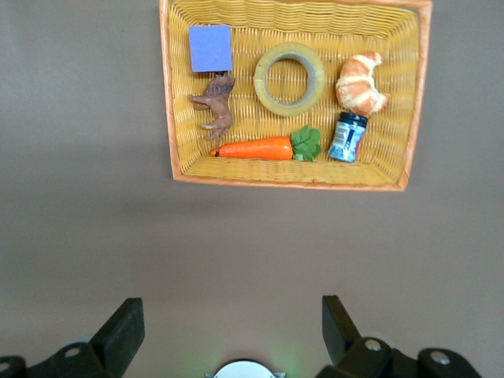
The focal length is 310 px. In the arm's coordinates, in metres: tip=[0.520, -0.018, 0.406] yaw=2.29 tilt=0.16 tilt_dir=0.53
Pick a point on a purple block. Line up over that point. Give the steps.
Purple block: at (209, 41)
Spot straight below the gripper: (251, 167)
Error right in the image: about -0.058 m
Error up in the image: about 0.193 m
Image right, in the arm's axes = (cos(yaw), sin(yaw)) = (cos(2.29), sin(2.29)) = (-0.659, 0.752)
Image up, in the arm's axes = (-sin(yaw), cos(yaw)) = (-0.752, -0.659)
Move = error right * image right + error up * image up = -0.058 * (-0.659, 0.752) + 0.193 * (-0.752, -0.659) = (-0.107, -0.171) m
Goal = tip + move = (0.520, -0.018) + (-0.107, -0.171) = (0.413, -0.189) m
Length of the move = sqrt((-0.107)^2 + (-0.171)^2) = 0.202 m
Lined up already (within 0.02 m)? 0.202 >= 0.02, so no
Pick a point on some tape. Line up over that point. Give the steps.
Tape: at (298, 51)
Spot straight below the gripper: (251, 167)
Error right in the image: about 0.073 m
Error up in the image: about 0.182 m
Image right, in the arm's axes = (cos(yaw), sin(yaw)) = (cos(2.29), sin(2.29)) = (-0.659, 0.752)
Image up, in the arm's axes = (-sin(yaw), cos(yaw)) = (-0.752, -0.659)
Move = error right * image right + error up * image up = 0.073 * (-0.659, 0.752) + 0.182 * (-0.752, -0.659) = (-0.185, -0.065) m
Goal = tip + move = (0.520, -0.018) + (-0.185, -0.065) = (0.335, -0.083) m
Length of the move = sqrt((-0.185)^2 + (-0.065)^2) = 0.196 m
Lined up already (within 0.02 m)? 0.196 >= 0.02, so no
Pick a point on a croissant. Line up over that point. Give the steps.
Croissant: at (357, 94)
Spot straight below the gripper: (251, 167)
Error right in the image: about 0.169 m
Error up in the image: about 0.118 m
Image right, in the arm's axes = (cos(yaw), sin(yaw)) = (cos(2.29), sin(2.29)) = (-0.659, 0.752)
Image up, in the arm's axes = (-sin(yaw), cos(yaw)) = (-0.752, -0.659)
Move = error right * image right + error up * image up = 0.169 * (-0.659, 0.752) + 0.118 * (-0.752, -0.659) = (-0.200, 0.049) m
Goal = tip + move = (0.520, -0.018) + (-0.200, 0.049) = (0.320, 0.031) m
Length of the move = sqrt((-0.200)^2 + 0.049^2) = 0.206 m
Lined up already (within 0.02 m)? 0.206 >= 0.02, so no
